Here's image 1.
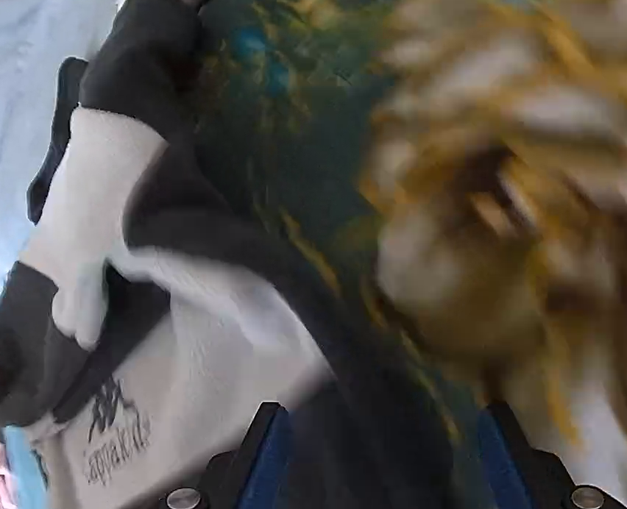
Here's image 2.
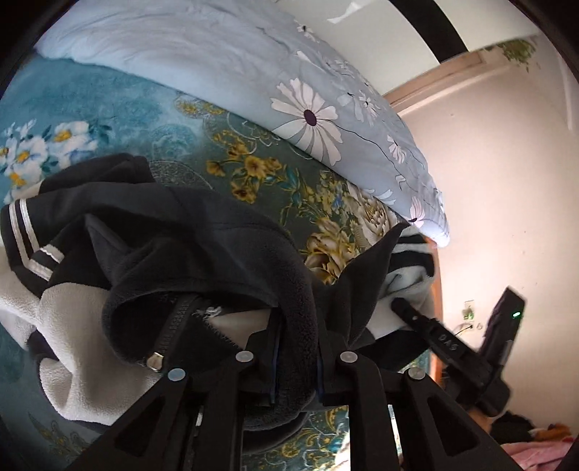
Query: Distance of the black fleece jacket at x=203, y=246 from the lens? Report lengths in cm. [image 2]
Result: 13.3
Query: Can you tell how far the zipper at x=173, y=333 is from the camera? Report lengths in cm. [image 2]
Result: 11.1
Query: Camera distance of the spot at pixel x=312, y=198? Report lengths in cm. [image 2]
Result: 40.7
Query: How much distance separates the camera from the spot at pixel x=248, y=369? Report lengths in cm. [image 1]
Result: 15.5
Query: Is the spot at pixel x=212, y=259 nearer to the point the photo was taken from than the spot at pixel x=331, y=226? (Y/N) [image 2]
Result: Y.
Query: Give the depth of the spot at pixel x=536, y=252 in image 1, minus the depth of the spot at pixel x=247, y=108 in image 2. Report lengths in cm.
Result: -20.5
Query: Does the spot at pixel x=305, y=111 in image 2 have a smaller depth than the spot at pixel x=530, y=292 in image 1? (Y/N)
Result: N.
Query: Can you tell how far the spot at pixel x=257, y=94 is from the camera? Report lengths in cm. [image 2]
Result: 32.2
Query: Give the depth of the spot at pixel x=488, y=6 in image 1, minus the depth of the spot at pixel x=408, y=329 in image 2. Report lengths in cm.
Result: -4.3
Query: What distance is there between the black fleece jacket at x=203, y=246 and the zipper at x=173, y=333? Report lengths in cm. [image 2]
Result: 5.6
